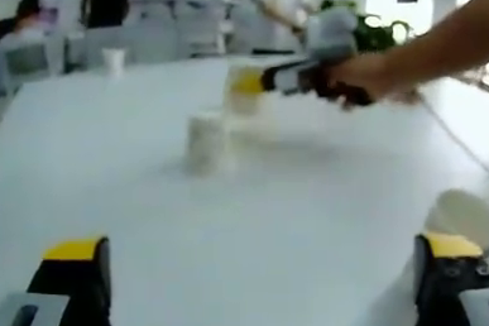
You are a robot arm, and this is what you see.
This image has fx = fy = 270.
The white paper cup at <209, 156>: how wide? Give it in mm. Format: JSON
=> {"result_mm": 57}
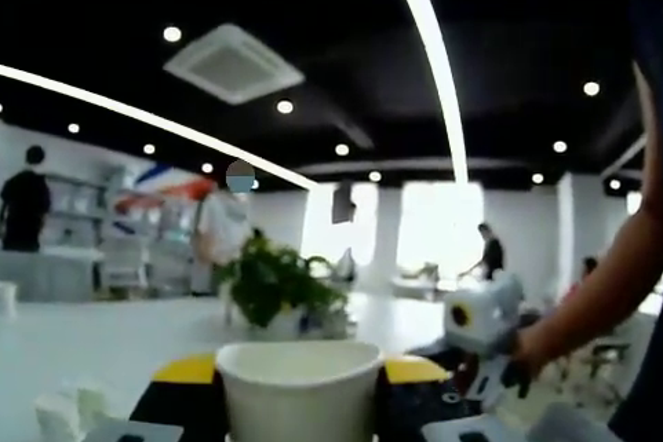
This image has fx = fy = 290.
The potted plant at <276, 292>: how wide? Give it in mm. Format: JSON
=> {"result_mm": 253}
